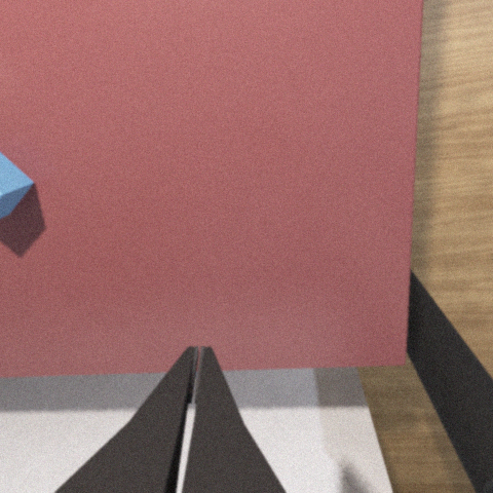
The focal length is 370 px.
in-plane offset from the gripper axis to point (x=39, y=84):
left: 5.9 inches / up: 4.2 inches
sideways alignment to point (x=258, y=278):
right: 1.4 inches
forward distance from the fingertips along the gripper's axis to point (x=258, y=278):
8.5 inches
